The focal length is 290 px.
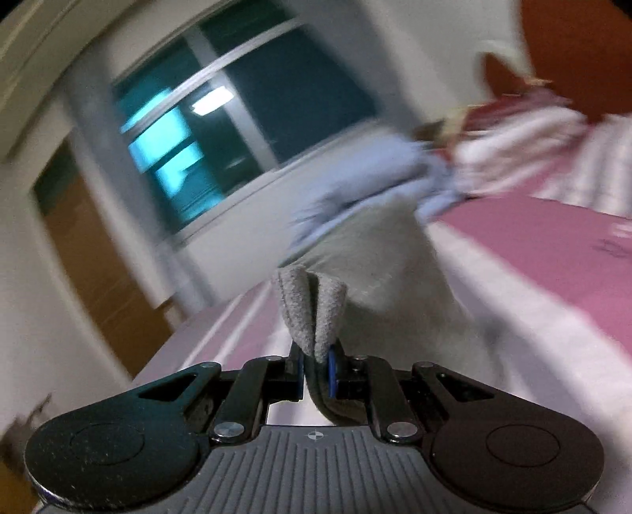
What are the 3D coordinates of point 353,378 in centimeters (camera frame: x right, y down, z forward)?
(1.2, 3.4, 8.9)

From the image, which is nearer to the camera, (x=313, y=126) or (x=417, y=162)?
(x=417, y=162)

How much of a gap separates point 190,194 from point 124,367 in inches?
61.70

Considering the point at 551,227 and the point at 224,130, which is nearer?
the point at 551,227

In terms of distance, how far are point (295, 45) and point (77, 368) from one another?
2866mm

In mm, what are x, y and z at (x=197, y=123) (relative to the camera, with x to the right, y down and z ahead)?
(-782, -982, 1627)

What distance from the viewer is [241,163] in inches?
66.70

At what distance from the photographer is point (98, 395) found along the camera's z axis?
5.764ft

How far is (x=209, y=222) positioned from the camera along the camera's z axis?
175.5cm

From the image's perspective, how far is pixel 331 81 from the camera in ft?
5.04

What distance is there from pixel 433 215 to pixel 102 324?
245.7 centimetres

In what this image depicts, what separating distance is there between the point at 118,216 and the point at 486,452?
2.23 metres

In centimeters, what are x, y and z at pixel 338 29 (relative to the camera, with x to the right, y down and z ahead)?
(12.6, -143.0, 128.3)

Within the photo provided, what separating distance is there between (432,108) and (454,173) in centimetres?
108.0

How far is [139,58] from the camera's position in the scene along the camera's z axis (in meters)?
1.40

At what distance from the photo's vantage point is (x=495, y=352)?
0.26 m

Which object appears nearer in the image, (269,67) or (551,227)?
(551,227)

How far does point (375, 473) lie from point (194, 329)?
48.21 inches

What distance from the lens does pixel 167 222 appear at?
5.864 ft

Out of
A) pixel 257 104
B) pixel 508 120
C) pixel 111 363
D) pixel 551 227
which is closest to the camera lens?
pixel 551 227

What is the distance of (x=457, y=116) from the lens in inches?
26.79

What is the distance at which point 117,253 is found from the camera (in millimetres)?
1761

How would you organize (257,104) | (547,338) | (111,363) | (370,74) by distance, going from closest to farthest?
1. (547,338)
2. (370,74)
3. (257,104)
4. (111,363)
